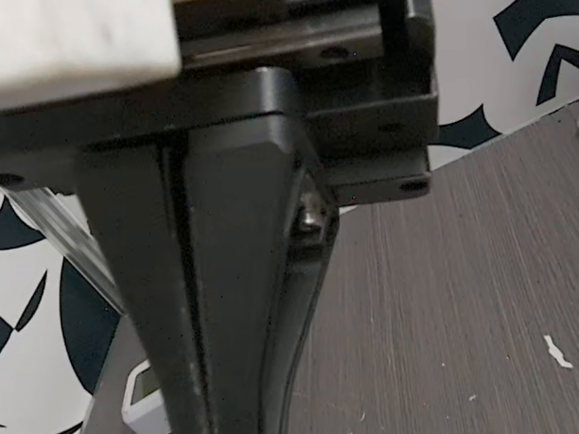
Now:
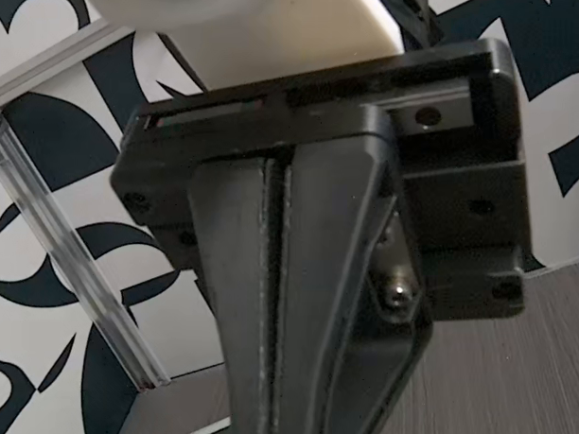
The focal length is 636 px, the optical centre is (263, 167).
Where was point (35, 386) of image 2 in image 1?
[12, 326]
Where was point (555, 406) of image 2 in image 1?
[513, 265]
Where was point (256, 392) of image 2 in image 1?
moved
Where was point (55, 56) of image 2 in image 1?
out of view
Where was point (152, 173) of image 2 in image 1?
moved
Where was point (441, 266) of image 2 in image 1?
moved
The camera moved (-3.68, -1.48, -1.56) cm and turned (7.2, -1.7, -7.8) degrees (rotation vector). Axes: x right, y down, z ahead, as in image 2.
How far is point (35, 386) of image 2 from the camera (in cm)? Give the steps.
Same point in image 1: (12, 326)
Lens distortion: small, but non-square pixels can throw off triangulation
Estimated depth ≈ 80.7 cm
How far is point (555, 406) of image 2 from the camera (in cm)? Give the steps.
Same point in image 1: (513, 265)
Lens distortion: small, but non-square pixels can throw off triangulation
Estimated depth ≈ 56.6 cm
